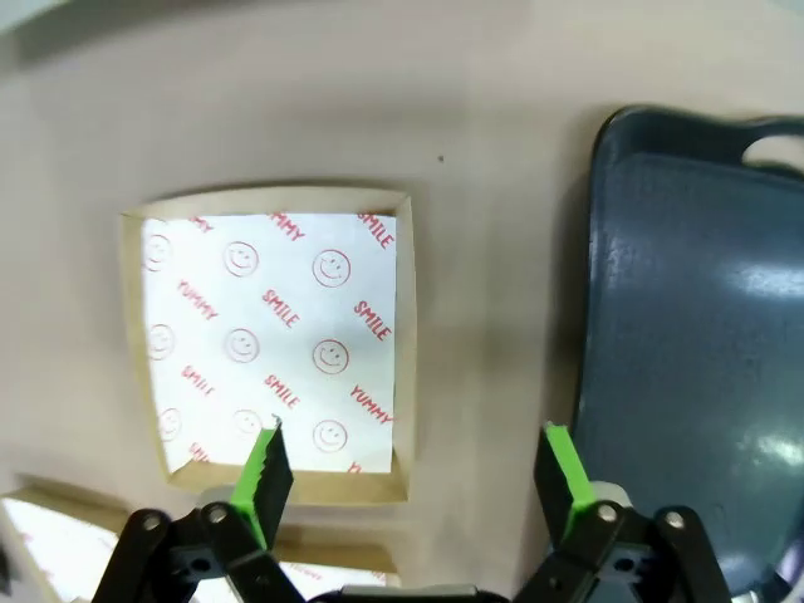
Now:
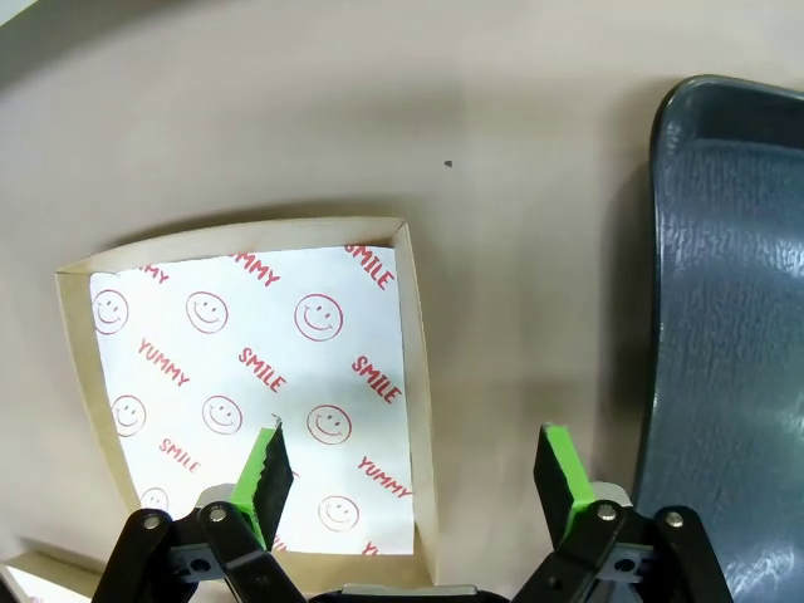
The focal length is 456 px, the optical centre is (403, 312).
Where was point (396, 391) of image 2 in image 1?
[387, 330]
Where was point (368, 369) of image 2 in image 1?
[367, 312]
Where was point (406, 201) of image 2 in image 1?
[407, 184]
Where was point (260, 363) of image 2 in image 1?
[280, 303]
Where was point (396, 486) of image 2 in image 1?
[380, 413]
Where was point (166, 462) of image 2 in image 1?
[185, 387]
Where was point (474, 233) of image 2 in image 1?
[456, 211]
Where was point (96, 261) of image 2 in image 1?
[151, 209]
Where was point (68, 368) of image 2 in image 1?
[103, 303]
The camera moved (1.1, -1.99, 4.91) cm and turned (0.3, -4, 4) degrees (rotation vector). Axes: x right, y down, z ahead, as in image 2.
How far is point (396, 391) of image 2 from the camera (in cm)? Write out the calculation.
In image 1: (387, 330)
Lens distortion: small
With the camera's turn undone = (387, 330) rotated by (-0.3, 4, -4) degrees = (420, 332)
Disparity in y = 332 − 391 = -59 px
Pixels from centre = 332 − 312 = 20 px
Depth = (focal length × move down − pixels from centre × move ahead) / disparity = (456 × (-1.99) − 20 × 4.91) / (-59) = (-907.44 − 98.2) / (-59) = -1005.64 / (-59) = 17.0 cm
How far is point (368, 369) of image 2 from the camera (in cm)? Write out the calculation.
In image 1: (367, 312)
Lens distortion: small
With the camera's turn undone = (367, 312) rotated by (-0.3, 4, -4) degrees = (399, 316)
Disparity in y = 316 − 369 = -53 px
Pixels from centre = 316 − 312 = 4 px
Depth = (focal length × move down − pixels from centre × move ahead) / disparity = (456 × (-1.99) − 4 × 4.91) / (-53) = (-907.44 − 19.64) / (-53) = -927.08 / (-53) = 17.5 cm
